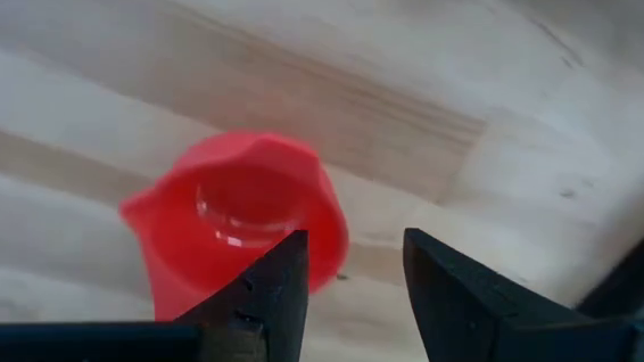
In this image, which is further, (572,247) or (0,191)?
(572,247)

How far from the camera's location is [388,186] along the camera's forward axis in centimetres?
14.3

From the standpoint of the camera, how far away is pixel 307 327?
0.177 metres

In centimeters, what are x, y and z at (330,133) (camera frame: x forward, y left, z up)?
(13.1, -0.3, 1.7)

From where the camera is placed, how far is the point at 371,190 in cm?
14.3

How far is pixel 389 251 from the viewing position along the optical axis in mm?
159

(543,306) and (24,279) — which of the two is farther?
(24,279)

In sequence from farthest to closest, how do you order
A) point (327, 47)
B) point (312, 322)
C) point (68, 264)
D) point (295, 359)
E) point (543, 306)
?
point (312, 322)
point (68, 264)
point (327, 47)
point (295, 359)
point (543, 306)

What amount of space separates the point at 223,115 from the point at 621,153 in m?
0.153

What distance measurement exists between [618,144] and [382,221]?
96 mm

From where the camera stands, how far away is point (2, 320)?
0.161 metres

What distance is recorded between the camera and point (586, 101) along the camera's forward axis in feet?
0.434

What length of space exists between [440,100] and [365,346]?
12.9cm

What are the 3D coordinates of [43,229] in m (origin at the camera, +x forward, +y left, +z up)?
(0.141, 0.106, -0.018)

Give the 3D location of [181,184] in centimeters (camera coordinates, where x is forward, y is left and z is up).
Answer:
(11.7, 4.4, -0.1)

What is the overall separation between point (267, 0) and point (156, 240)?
0.264ft

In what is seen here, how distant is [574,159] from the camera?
0.143 meters

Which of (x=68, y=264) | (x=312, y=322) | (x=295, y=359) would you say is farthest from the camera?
(x=312, y=322)

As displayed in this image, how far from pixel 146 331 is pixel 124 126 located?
0.107m

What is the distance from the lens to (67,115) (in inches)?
4.76

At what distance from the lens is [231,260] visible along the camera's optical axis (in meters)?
0.130

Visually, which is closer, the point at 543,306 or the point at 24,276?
the point at 543,306

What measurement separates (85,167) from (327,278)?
3.67 inches
